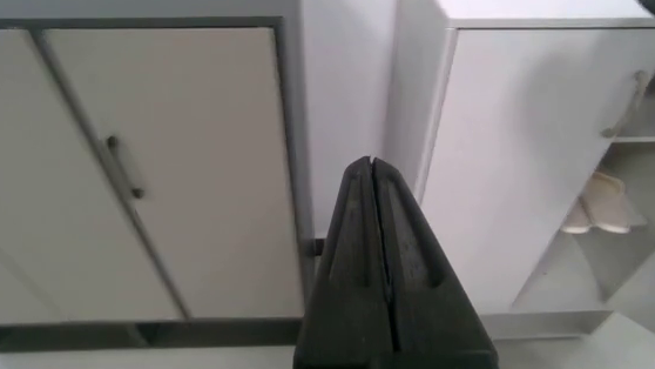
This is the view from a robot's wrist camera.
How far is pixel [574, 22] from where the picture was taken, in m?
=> about 0.435 m
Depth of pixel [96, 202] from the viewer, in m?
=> about 0.631 m
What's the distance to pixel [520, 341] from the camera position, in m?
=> about 1.003 m
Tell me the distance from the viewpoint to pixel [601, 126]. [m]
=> about 0.538 m
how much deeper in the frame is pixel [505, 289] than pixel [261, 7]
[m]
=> about 0.394 m
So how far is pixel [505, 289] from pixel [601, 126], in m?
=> about 0.454 m
